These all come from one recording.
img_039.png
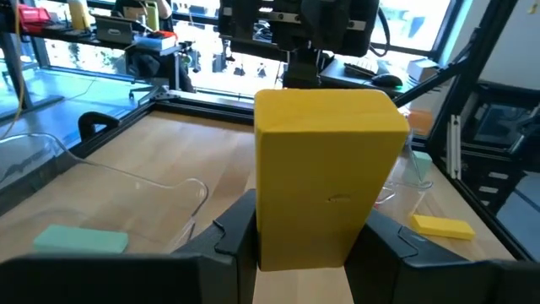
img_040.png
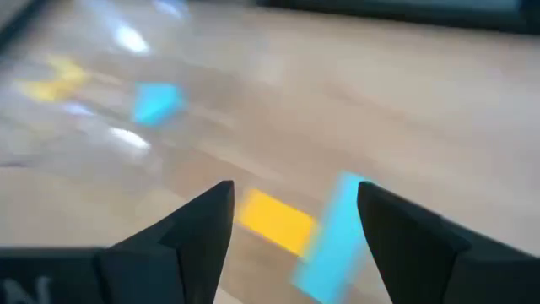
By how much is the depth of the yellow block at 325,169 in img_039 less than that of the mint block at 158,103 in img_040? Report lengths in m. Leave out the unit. 0.254
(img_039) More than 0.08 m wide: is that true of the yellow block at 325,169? Nope
